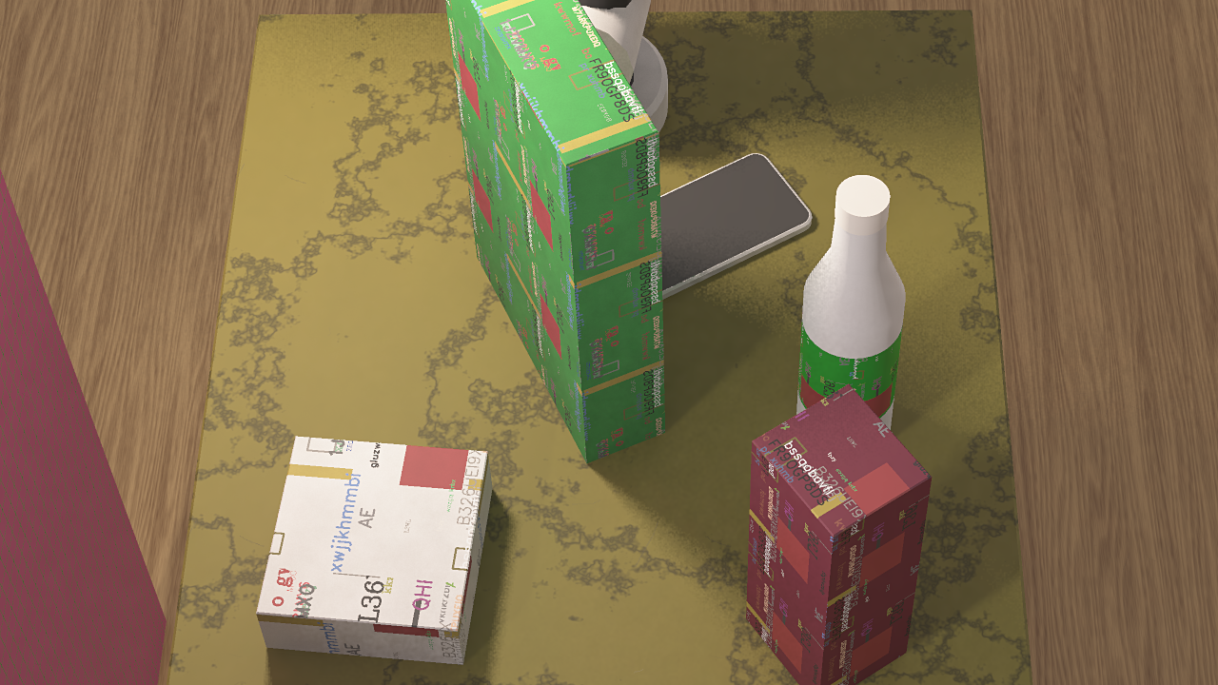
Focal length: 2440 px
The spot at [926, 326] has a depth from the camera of 1.59 m.
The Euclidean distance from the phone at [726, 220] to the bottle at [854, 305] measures 0.25 m.
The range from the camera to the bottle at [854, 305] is 1.41 m.
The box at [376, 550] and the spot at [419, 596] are 0.04 m apart.
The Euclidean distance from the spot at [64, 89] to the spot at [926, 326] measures 1.66 m.
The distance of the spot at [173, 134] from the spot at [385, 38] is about 1.23 m.
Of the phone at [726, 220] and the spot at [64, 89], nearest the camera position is the phone at [726, 220].
